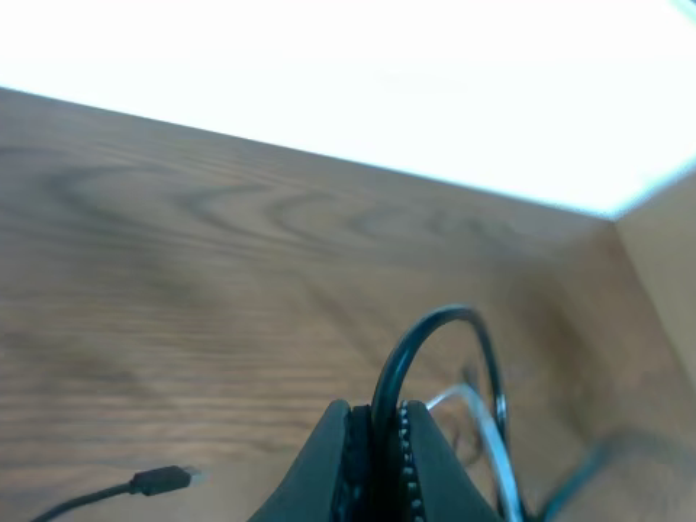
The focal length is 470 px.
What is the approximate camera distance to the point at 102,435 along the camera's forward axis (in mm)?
353

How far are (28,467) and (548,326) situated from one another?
63.7 centimetres

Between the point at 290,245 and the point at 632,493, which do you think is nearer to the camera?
the point at 290,245

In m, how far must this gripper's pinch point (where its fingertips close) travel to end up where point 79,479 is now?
0.327

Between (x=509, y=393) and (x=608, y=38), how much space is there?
44.9 cm

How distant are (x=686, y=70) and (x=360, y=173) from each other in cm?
47.4

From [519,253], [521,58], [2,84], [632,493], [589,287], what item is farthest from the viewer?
[589,287]

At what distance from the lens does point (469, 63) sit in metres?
0.531

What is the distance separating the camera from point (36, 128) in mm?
442

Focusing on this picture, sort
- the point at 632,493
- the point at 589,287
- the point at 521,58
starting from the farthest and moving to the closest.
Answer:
the point at 589,287
the point at 632,493
the point at 521,58

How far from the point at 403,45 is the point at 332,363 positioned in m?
0.339

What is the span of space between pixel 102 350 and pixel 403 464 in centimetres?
37.0

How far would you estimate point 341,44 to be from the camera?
0.476 metres

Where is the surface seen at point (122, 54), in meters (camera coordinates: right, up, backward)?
(-0.204, 0.188, -0.439)

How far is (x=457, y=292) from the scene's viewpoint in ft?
2.051

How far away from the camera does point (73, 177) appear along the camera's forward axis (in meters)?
0.437

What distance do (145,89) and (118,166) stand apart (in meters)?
0.083

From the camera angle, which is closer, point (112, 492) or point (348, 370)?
point (112, 492)

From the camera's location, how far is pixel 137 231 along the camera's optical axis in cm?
44.3

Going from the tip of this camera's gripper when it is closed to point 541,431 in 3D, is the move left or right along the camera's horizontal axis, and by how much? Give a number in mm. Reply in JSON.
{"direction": "right", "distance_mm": 241}

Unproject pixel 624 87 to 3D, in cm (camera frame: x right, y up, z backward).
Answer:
(38.3, 24.0, -62.4)

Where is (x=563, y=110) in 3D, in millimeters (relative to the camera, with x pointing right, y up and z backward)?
(303, 211, -642)

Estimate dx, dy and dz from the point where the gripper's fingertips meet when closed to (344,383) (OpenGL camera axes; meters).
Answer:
(-0.008, -0.089, -0.379)

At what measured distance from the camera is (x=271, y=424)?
41.9cm

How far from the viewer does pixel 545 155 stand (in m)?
0.734

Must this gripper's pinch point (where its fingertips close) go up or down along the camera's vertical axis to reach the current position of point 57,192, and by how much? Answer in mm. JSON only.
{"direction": "up", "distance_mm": 94}
